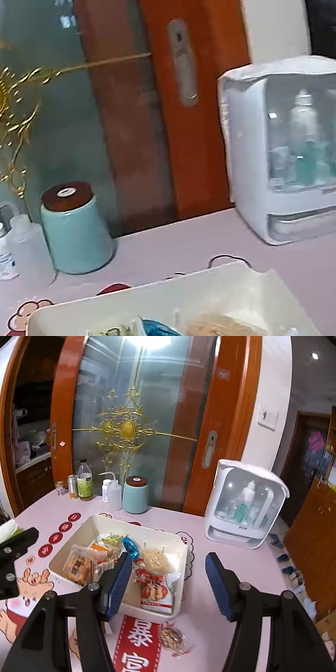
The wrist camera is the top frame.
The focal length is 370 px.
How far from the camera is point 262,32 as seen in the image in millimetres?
682

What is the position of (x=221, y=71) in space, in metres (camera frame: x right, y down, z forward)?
(0.107, -0.181, 0.683)

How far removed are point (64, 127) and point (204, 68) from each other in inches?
11.04

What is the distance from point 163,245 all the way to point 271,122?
292 mm

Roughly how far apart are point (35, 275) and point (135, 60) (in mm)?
418

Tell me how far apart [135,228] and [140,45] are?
36.9cm

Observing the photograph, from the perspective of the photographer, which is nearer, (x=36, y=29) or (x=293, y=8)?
(x=36, y=29)

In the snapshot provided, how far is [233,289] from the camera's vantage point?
18.81 inches

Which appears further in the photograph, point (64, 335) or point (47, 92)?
point (47, 92)

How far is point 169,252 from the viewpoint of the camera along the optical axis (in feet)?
2.122

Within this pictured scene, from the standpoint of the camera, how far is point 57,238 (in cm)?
58.0

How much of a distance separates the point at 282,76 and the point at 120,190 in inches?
14.99

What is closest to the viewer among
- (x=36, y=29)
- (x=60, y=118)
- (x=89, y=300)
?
(x=89, y=300)

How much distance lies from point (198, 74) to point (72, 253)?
39.5 centimetres

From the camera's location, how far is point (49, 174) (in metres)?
0.666

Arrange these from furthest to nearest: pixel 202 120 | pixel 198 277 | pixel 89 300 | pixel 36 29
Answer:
1. pixel 202 120
2. pixel 36 29
3. pixel 198 277
4. pixel 89 300

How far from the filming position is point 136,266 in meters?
0.616

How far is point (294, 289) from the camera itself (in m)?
0.535

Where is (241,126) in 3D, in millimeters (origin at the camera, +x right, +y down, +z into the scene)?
(121, -70, 603)

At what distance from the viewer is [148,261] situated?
62.6 cm

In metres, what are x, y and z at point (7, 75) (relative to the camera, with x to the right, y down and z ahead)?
(-0.256, -0.168, 0.579)

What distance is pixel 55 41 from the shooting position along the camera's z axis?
59.8 centimetres
